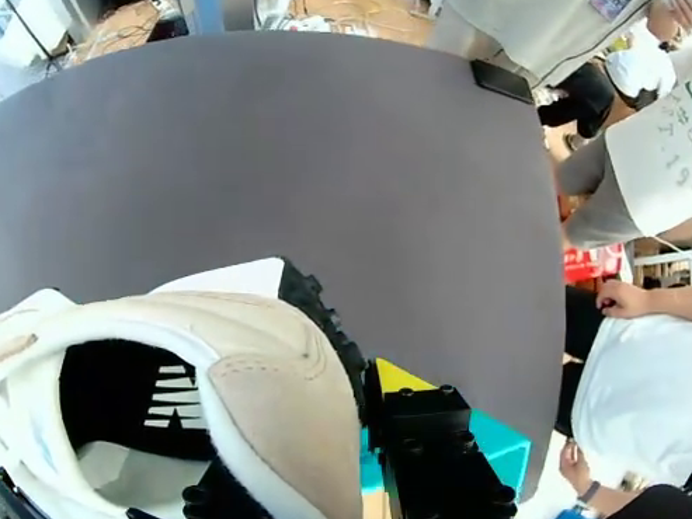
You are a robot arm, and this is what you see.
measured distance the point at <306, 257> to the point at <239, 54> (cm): 36.2
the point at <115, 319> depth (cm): 6.5
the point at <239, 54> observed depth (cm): 38.6
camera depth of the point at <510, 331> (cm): 42.8
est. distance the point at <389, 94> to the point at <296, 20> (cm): 81.5
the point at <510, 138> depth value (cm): 46.5
